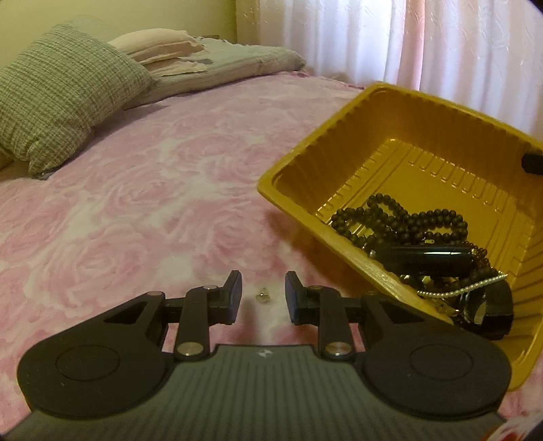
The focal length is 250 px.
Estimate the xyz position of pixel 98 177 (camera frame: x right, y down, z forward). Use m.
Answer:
(-0.263, -0.058, 0.333)

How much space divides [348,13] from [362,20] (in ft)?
0.432

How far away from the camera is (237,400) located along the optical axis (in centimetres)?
4.2

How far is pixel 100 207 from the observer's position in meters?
0.274

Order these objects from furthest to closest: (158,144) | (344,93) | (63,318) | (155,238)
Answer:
(344,93), (158,144), (155,238), (63,318)

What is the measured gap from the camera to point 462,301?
133mm

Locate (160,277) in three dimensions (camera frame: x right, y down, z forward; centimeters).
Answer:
(-9.0, 5.4, 19.9)

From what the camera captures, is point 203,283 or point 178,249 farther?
point 178,249

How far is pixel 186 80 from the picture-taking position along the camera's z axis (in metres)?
0.677

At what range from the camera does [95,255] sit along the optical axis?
0.213 metres

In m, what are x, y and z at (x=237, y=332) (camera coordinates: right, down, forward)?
(-0.020, 0.081, 0.161)

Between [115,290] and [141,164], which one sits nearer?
[115,290]

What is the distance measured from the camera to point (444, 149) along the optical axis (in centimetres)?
22.6

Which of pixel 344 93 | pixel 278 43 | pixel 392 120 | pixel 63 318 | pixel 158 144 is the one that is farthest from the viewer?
pixel 278 43

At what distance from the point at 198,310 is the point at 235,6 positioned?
248.9 centimetres

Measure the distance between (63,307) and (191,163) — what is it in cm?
26.1

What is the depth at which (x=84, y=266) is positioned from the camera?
20.1 centimetres

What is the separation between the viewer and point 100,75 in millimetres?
411

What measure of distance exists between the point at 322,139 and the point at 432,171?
0.422 feet

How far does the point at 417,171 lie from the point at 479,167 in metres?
0.076

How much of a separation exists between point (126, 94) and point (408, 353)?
662 millimetres

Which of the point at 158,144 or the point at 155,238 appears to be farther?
the point at 158,144

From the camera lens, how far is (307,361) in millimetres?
55
